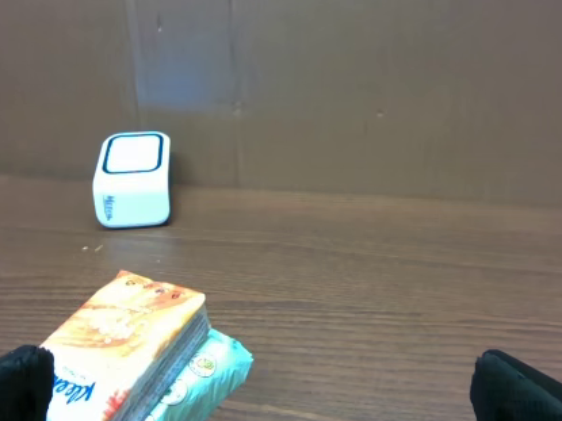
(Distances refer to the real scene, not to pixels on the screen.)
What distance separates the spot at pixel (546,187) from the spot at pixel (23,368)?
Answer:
Measured in 3D, the distance from the spot at pixel (546,187) to the spot at pixel (23,368) is 634 mm.
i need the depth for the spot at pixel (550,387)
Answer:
Measured from the camera, the spot at pixel (550,387) is 74 mm away.
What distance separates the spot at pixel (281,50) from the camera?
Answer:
Measured from the camera, the spot at pixel (281,50) is 561 mm away.
